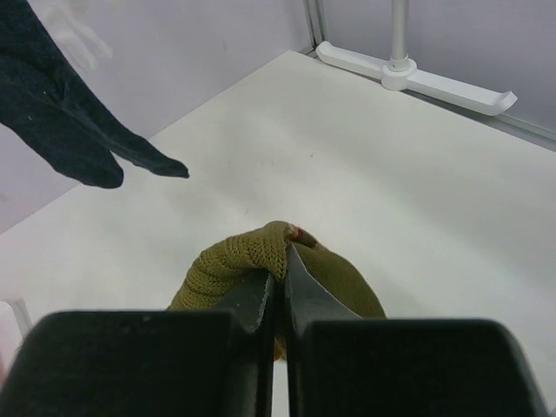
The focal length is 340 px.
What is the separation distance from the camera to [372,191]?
456mm

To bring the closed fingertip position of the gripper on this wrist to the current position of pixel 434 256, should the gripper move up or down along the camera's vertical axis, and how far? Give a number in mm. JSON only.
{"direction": "down", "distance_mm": 32}

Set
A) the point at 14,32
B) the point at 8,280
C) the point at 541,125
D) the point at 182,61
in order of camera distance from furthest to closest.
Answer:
1. the point at 182,61
2. the point at 8,280
3. the point at 541,125
4. the point at 14,32

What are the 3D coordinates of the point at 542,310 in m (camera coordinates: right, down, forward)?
(0.245, 0.094, 0.317)

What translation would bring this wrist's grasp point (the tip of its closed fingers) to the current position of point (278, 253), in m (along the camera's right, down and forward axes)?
(0.000, -0.004, -0.033)

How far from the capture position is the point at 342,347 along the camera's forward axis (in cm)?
3.2

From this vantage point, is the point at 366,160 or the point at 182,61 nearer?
the point at 366,160

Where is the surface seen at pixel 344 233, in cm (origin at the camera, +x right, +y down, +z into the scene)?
(7.7, 2.8, 42.6)

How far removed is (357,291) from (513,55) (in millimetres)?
503

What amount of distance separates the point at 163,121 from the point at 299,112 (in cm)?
28.3

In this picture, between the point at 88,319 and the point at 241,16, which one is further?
the point at 241,16

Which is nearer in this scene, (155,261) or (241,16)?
(155,261)

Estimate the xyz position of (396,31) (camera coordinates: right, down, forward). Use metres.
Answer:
(0.178, -0.282, 0.529)

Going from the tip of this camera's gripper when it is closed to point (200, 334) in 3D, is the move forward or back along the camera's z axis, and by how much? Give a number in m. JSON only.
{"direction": "back", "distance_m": 0.117}

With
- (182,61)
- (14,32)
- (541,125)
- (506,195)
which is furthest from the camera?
(182,61)

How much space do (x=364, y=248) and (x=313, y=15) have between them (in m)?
0.58

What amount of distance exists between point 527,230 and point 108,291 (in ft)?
1.72

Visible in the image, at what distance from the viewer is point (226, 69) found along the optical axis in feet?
2.33

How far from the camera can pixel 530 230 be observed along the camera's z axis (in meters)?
0.37

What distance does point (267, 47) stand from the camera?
740 millimetres

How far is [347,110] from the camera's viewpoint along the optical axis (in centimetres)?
57.6

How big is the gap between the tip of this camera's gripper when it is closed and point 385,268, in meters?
0.27

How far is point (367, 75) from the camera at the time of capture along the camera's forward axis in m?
0.63

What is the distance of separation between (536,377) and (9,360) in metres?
0.57

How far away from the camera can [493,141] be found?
0.46 m

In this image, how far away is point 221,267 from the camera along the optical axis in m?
0.12
